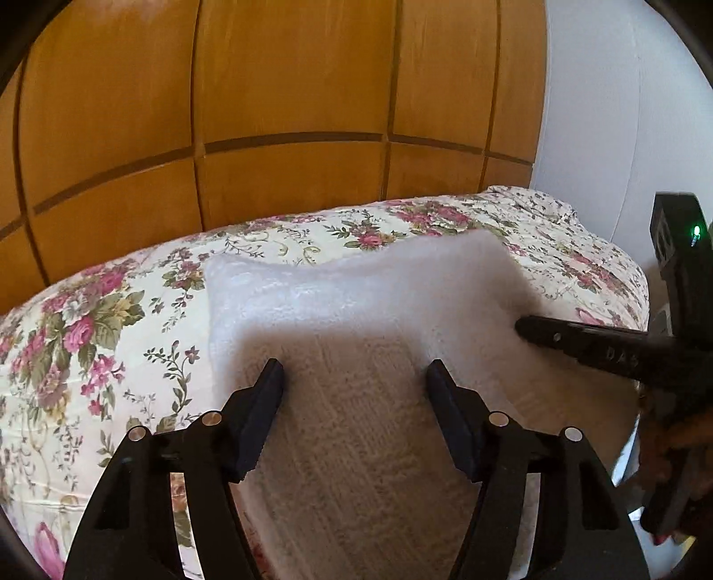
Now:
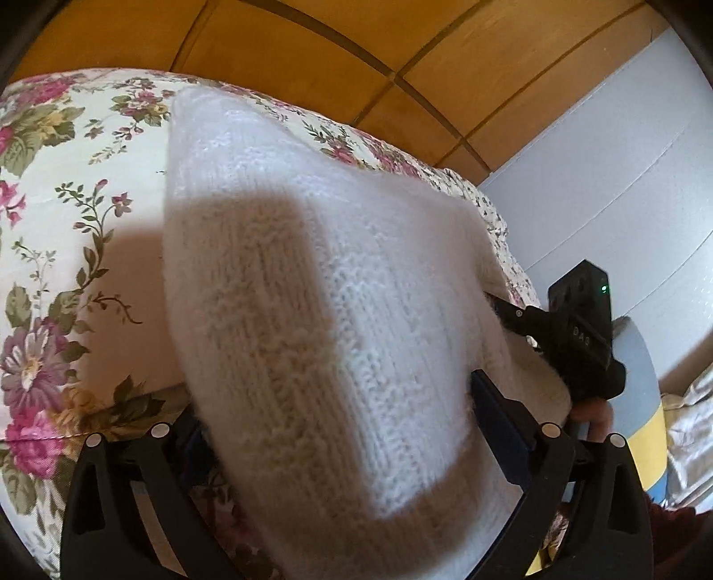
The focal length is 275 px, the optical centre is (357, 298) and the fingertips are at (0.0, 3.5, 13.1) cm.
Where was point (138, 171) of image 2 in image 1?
[198, 328]
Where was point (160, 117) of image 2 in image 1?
[202, 280]
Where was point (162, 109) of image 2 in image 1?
[202, 273]
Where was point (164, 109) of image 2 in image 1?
[203, 272]
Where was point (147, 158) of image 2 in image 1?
[201, 317]
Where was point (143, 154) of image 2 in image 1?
[198, 314]
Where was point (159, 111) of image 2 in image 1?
[200, 276]
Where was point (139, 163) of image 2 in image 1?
[197, 322]
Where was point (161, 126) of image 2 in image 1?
[205, 287]
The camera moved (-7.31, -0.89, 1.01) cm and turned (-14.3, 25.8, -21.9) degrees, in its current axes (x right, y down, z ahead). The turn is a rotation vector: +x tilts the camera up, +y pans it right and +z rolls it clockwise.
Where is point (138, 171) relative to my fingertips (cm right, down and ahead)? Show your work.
Match in image 1: (198, 328)
Lens distortion: too large to triangulate
Estimated depth ~ 11.4 cm
Right of the camera ~ -13.4 cm
Down from the camera ~ -7.8 cm
From the fingertips = (right, down, depth) - fingertips = (-13.4, -7.8, 11.4) - (0.0, 3.5, 13.1) = (-13.4, -11.3, -1.7) cm
Between the fingers? no
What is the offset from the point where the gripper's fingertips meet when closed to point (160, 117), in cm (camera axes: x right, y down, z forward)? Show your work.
Match in image 1: (202, 280)
Lens distortion: too large to triangulate
Estimated depth ~ 13.9 cm
Right of the camera ~ -15.7 cm
Down from the camera ~ -14.5 cm
From the fingertips = (right, down, depth) - fingertips = (-15.7, -14.5, 13.9) - (0.0, 3.5, 13.1) = (-15.7, -18.0, 0.8) cm
Between the fingers? no
